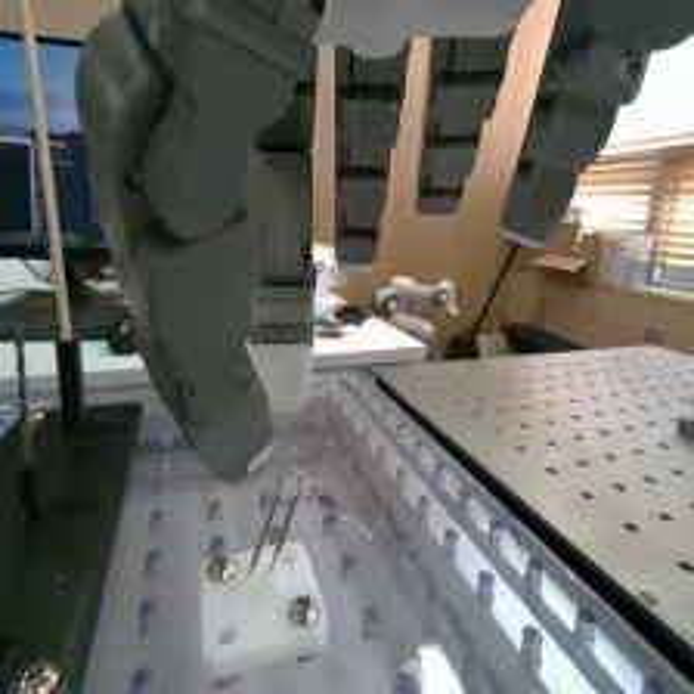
<question>From this vantage point, how far off is the small white block at (x=240, y=621) in centimeters? Answer in JSON.</question>
<answer>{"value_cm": 13.6}</answer>
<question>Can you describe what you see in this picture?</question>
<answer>My grey robotic fingers hang over a translucent surface with holes, where a white block with two screws holds a thin bent metal wire, with a monitor, a desk and a window with blinds in the background.</answer>
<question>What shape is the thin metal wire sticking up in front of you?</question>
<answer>It is a narrow loop, like an upside-down U.</answer>
<question>Which is farther out, the thin wooden stick at (x=48, y=171) or the surface at (x=261, y=633)? Answer in JSON.</question>
<answer>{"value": "thin wooden stick at (x=48, y=171)"}</answer>
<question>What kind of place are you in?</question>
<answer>A robotics lab or workshop</answer>
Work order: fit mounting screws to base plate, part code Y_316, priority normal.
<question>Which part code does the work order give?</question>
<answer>The work order gives the part code Y_316.</answer>
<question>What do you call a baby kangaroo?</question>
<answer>A joey</answer>
